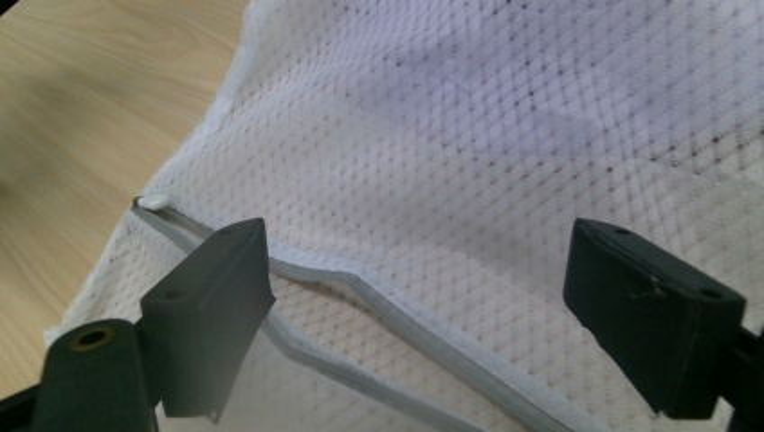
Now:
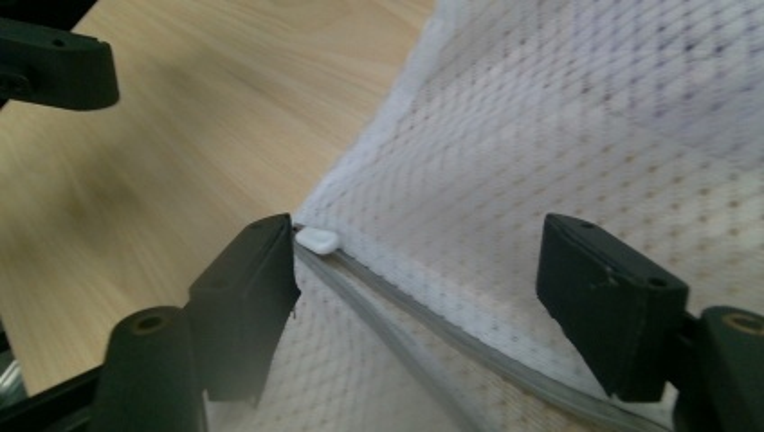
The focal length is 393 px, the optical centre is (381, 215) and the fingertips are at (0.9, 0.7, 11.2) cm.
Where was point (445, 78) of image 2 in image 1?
[252, 87]
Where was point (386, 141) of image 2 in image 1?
[213, 132]
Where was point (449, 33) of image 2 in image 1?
[250, 55]
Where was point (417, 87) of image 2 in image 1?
[233, 94]
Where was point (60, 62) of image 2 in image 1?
out of view
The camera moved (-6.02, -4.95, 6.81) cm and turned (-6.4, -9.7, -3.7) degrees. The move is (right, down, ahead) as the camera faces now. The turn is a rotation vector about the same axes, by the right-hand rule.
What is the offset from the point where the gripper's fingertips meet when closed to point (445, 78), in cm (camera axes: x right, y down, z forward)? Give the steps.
In image 1: (252, 87)
Lens distortion: small
With the camera's turn undone = (252, 87) rotated by (6.4, 9.7, 3.7) degrees = (328, 36)
Shift in x = 328 - 445 = -117 px
Pixels from centre = 328 - 381 = -53 px
Depth = (focal length * move right - pixels from centre * move ahead) / shift = (393 * (-6.02) - (-53) * 6.81) / (-117) = (-2365.86 - (-360.93)) / (-117) = -2004.93 / (-117) = 17.1 cm
Right of the camera = (x - centre x) * depth / focal length = (445 - 381) * 17.1 / 393 = 2.8 cm
Down from the camera = (y - centre y) * depth / focal length = (78 - 215) * 17.1 / 393 = -6.0 cm
From the fingertips = (right, down, depth) - fingertips = (2.8, -6.0, 17.1) - (0.9, 0.7, 11.2) = (1.9, -6.7, 5.9) cm
Between the fingers? no
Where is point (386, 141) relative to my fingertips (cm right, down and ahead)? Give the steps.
In image 1: (213, 132)
Lens distortion: small
With the camera's turn undone = (213, 132) rotated by (6.4, 9.7, 3.7) degrees = (290, 82)
Shift in x = 290 - 386 = -96 px
Pixels from centre = 290 - 381 = -91 px
Depth = (focal length * move right - pixels from centre * move ahead) / shift = (393 * (-6.02) - (-91) * 6.81) / (-96) = (-2365.86 - (-619.71)) / (-96) = -1746.15 / (-96) = 18.2 cm
Right of the camera = (x - centre x) * depth / focal length = (386 - 381) * 18.2 / 393 = 0.2 cm
Down from the camera = (y - centre y) * depth / focal length = (141 - 215) * 18.2 / 393 = -3.4 cm
From the fingertips = (right, down, depth) - fingertips = (0.2, -3.4, 18.2) - (0.9, 0.7, 11.2) = (-0.7, -4.1, 7.0) cm
Between the fingers? no
